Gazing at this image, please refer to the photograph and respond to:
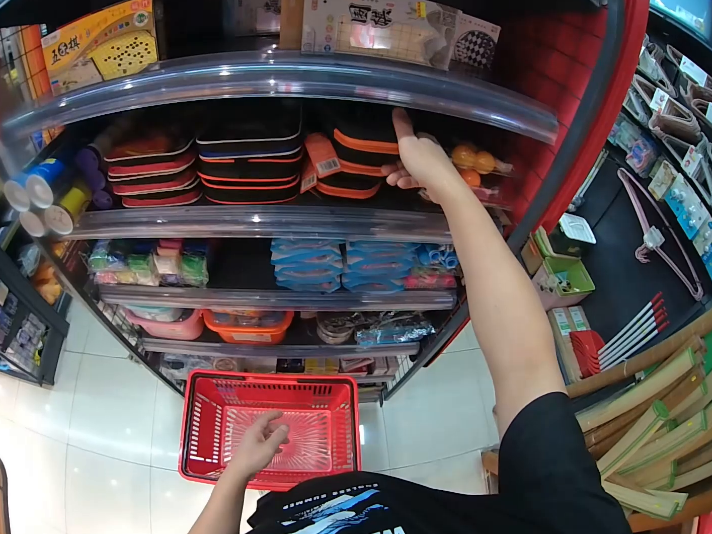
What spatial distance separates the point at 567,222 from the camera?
165.6 centimetres

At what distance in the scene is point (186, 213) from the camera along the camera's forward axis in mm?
483

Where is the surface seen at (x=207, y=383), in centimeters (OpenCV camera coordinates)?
(-40.8, 32.8, 75.0)

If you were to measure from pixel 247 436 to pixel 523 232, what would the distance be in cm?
61.0

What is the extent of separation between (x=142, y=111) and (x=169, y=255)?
328 mm

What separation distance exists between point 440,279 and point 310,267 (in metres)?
0.31

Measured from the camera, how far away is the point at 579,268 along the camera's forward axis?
1709 mm

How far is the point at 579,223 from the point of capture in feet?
5.48

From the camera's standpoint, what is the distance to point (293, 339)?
3.038ft

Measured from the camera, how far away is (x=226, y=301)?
2.298 ft

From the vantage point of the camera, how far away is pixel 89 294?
1.919ft

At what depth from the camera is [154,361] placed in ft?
2.99

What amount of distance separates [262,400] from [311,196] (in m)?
0.69

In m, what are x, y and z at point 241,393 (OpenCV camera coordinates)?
(-0.346, 0.394, 0.854)

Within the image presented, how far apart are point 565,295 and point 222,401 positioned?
1.82 metres

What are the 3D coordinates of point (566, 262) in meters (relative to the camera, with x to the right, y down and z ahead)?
(1.434, -0.031, 1.743)

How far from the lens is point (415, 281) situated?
2.333 ft

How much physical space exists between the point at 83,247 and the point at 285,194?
53.7 cm
